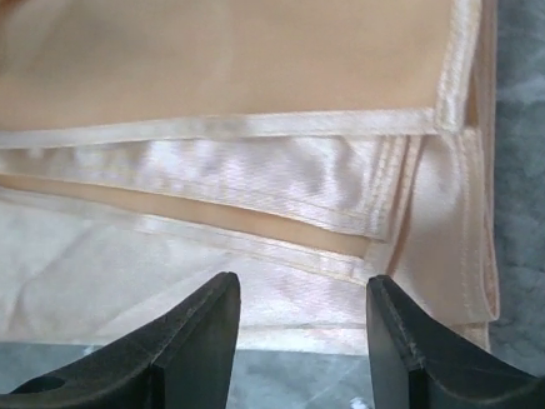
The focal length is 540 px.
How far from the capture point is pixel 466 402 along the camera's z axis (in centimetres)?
4.7

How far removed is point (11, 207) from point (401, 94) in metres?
0.18

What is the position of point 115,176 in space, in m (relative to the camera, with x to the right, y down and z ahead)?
(-0.064, -0.011, 0.230)

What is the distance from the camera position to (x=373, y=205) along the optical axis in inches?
7.14

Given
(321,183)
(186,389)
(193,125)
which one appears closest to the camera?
(186,389)

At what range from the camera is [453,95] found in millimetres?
157

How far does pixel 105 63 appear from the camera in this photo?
22.5cm

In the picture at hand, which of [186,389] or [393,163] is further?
[393,163]

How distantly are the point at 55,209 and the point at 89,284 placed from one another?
0.04m

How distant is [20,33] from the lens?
23.6 centimetres

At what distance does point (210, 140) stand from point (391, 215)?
7.5cm

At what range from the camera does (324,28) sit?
18.0 centimetres

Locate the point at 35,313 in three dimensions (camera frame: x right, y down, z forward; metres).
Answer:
(-0.106, 0.049, 0.253)

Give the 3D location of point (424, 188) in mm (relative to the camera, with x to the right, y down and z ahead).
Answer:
(50, -5, 175)

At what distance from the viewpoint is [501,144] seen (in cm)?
17.0

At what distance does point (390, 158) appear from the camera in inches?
6.99

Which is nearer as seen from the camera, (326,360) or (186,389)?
(186,389)

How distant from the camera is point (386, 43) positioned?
0.552ft

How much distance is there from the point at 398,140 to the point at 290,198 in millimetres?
44

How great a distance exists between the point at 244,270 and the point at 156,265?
4.1cm

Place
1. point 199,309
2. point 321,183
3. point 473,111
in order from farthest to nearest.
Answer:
point 321,183 → point 473,111 → point 199,309

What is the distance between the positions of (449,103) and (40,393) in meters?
0.13

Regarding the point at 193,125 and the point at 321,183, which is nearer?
the point at 321,183
